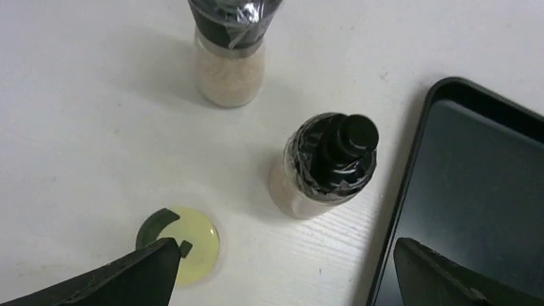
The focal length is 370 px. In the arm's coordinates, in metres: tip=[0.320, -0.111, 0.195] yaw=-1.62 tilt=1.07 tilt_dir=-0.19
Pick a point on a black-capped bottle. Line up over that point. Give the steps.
Black-capped bottle: at (326, 164)
Going straight down, the gripper lands at: (240, 259)
Gap right in the image ≈ 0.041 m
Gap up in the image ≈ 0.056 m
Image right, in the arm's axes = (cos(yaw), sin(yaw)) = (cos(-1.62), sin(-1.62)) = (-0.049, -0.999)
Image up, in the arm's axes = (-sin(yaw), cos(yaw)) = (0.999, -0.049)
Move = gap right × image right + gap up × image up = 0.041 × (-0.049, -0.999) + 0.056 × (0.999, -0.049) = (0.054, -0.044) m
New position = tip + move = (0.320, -0.111) + (0.054, -0.044) = (0.374, -0.155) m
Length of the move = √(0.054² + (-0.044)²) = 0.070 m
Lined up to begin with (within 0.02 m)? 0.070 ≥ 0.02, so no
